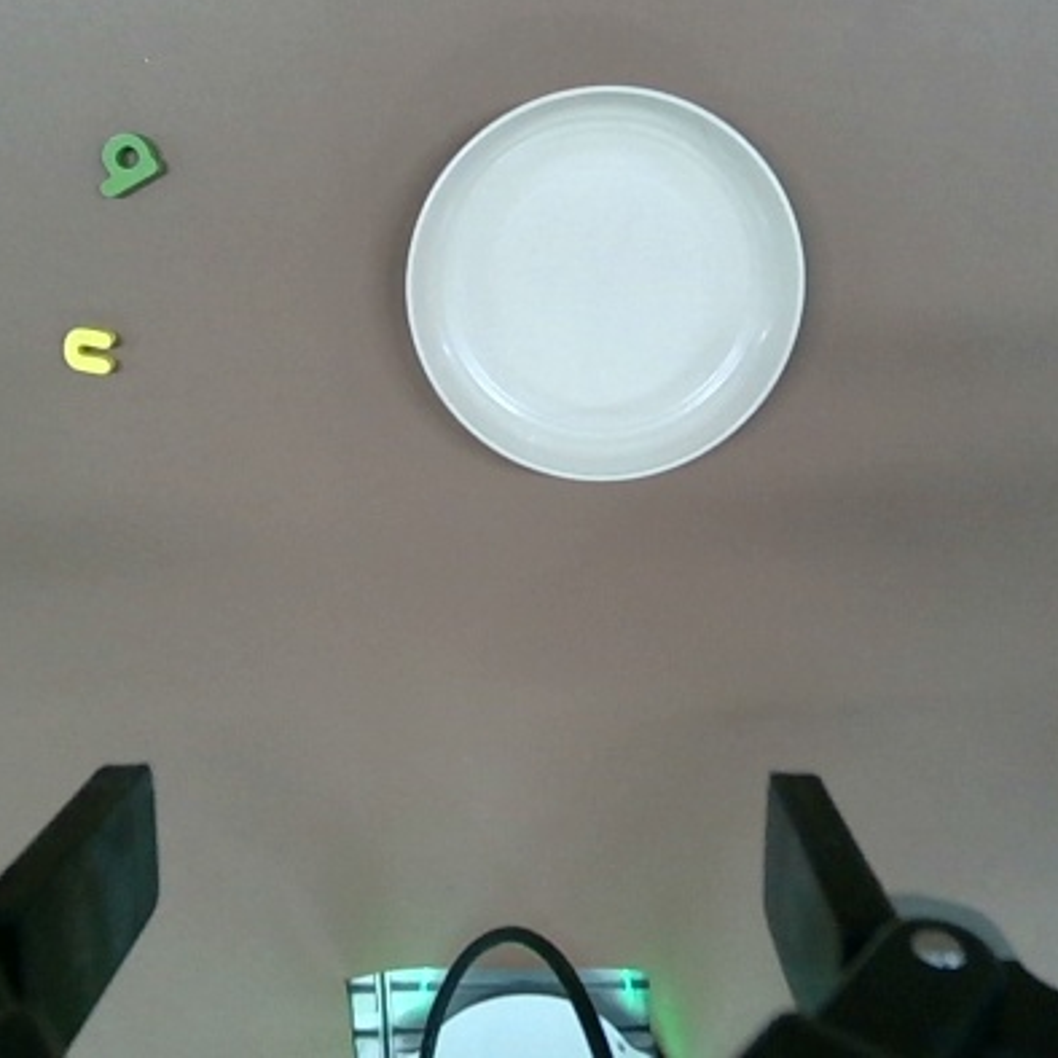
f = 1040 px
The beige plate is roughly 20 centimetres across.
